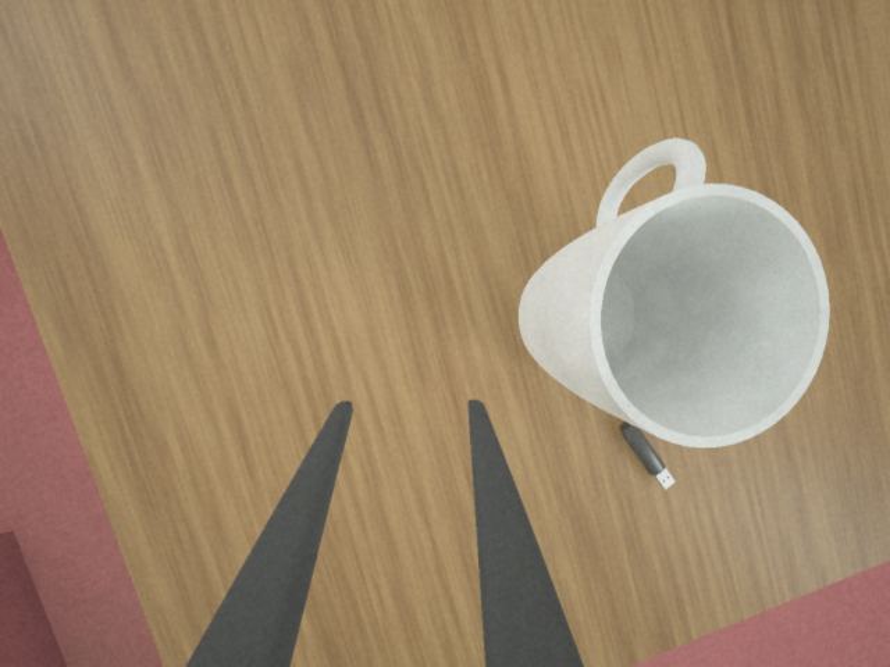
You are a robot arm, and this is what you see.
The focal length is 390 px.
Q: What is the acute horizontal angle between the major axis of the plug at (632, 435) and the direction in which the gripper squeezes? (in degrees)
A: 54
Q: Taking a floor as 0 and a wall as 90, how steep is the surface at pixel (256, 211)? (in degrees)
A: 0
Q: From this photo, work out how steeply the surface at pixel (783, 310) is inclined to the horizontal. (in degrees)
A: 90
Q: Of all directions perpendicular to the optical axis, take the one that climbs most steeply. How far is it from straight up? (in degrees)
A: 82
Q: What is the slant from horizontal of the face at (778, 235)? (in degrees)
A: 90
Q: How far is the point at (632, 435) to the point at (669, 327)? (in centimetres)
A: 7.1
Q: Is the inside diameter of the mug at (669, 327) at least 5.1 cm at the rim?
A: yes
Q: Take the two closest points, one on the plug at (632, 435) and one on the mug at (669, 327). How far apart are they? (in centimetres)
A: 3.3
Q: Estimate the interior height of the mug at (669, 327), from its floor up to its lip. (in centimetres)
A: 10.3
